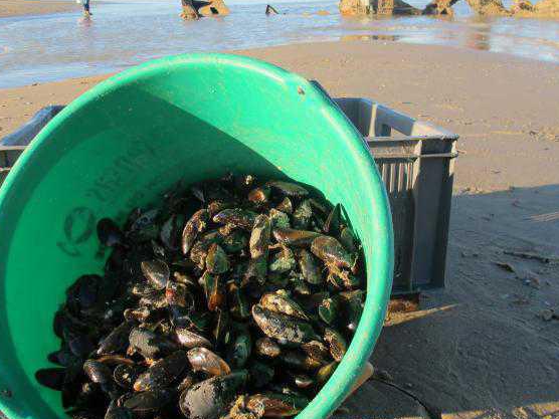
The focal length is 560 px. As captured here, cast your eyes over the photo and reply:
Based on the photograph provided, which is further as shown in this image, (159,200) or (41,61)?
(41,61)

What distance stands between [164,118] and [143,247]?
623mm

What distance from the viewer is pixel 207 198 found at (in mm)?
2777

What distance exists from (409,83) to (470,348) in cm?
692

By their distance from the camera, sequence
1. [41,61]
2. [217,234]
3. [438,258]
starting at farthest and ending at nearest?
1. [41,61]
2. [438,258]
3. [217,234]

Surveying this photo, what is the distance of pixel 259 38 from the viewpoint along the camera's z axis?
53.2ft

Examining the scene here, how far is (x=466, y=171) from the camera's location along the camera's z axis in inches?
213

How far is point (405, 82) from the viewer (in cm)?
913

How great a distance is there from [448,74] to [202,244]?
845cm

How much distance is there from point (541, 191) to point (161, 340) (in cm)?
398

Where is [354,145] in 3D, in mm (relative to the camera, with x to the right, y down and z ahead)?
(257, -221, 1897)

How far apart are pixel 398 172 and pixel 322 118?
0.93m

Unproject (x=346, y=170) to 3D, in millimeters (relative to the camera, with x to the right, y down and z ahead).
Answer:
(252, -148, 2090)

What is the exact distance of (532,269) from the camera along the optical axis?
11.8ft

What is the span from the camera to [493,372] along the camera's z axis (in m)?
2.66

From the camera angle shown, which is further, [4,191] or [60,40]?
[60,40]

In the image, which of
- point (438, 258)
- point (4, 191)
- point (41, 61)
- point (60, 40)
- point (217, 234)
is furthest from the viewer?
point (60, 40)

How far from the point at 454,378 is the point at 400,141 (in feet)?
3.83

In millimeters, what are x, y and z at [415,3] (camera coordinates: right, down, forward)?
(9841, -14903, 39341)

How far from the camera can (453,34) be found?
16.8m

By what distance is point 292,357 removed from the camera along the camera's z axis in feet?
6.94

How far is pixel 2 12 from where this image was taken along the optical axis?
28.1 m

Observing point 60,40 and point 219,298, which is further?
point 60,40
